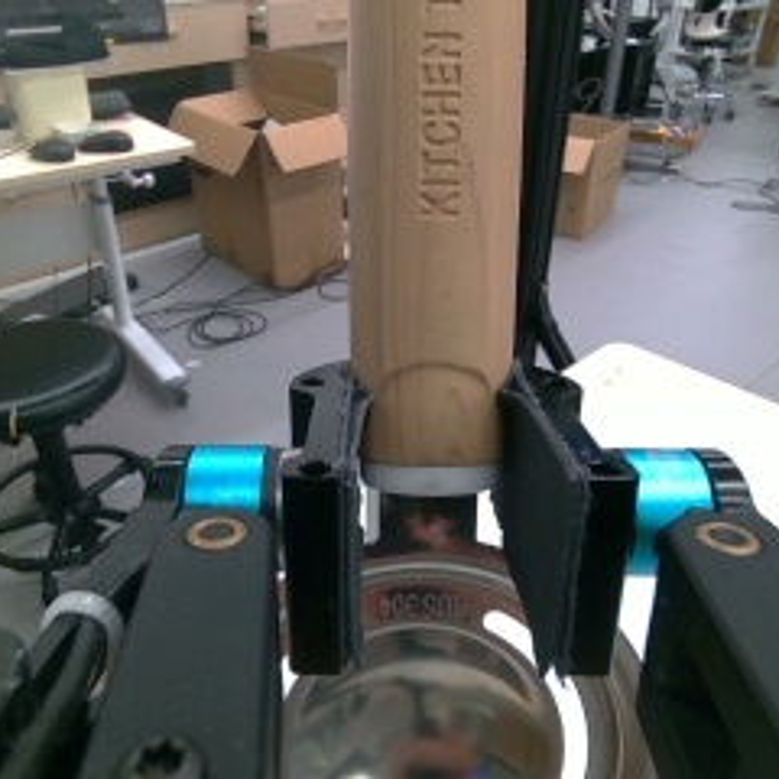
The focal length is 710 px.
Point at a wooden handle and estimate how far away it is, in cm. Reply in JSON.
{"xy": [433, 167], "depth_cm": 9.6}
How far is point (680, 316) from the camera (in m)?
2.204
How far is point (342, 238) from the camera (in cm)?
239.8
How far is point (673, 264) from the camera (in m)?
2.533
